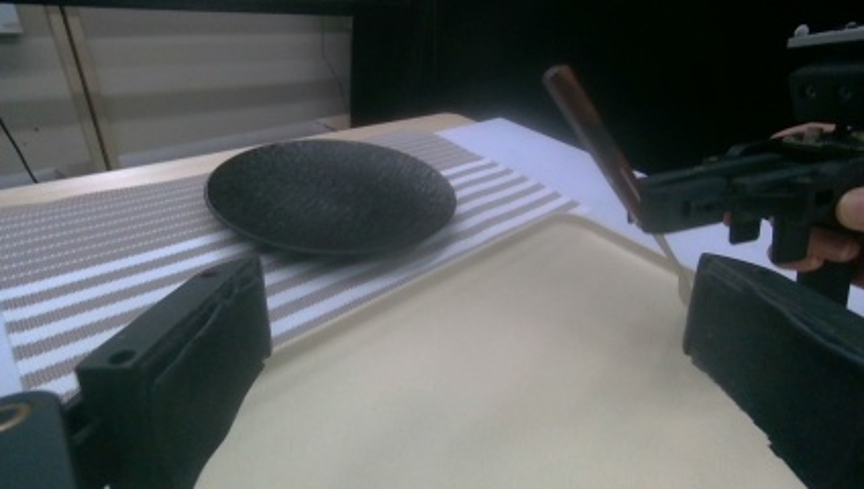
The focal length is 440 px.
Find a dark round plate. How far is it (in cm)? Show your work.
Position in the image: (337, 198)
Opposite edges: (206, 197), (453, 197)
Apparent size = 453 - 206 = 247 px
True size ≈ 20.1 cm
Depth = focal length * true size / apparent size = 440 * 20.1 / 247 = 35.8 cm
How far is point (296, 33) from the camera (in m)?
1.54
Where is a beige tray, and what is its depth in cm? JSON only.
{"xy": [508, 377], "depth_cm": 25.8}
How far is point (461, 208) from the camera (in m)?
0.43
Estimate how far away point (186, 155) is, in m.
1.47
